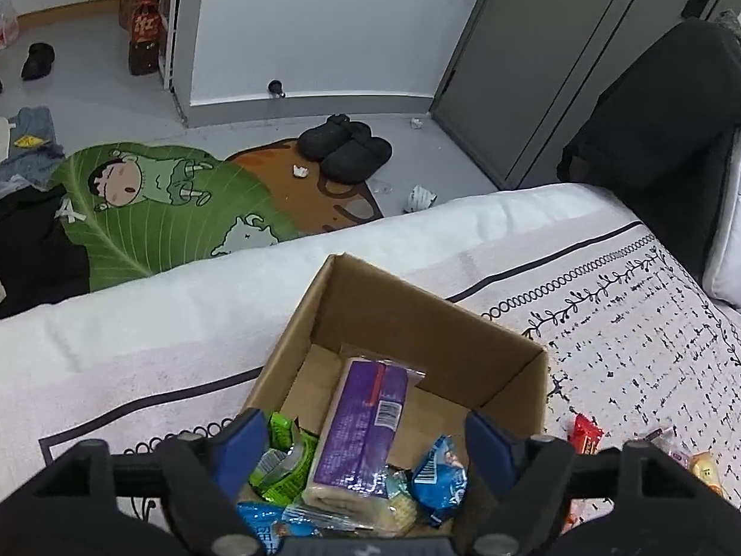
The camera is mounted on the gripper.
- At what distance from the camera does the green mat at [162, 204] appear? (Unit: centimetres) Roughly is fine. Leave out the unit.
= 95
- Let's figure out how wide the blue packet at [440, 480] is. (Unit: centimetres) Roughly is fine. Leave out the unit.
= 4
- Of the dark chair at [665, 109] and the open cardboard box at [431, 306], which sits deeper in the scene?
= dark chair
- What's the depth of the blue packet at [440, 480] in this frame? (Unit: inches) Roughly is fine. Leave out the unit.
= 10
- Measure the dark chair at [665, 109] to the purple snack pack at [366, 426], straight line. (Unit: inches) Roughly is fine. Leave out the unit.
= 24
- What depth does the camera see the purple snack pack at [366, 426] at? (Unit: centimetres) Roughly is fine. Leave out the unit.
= 27
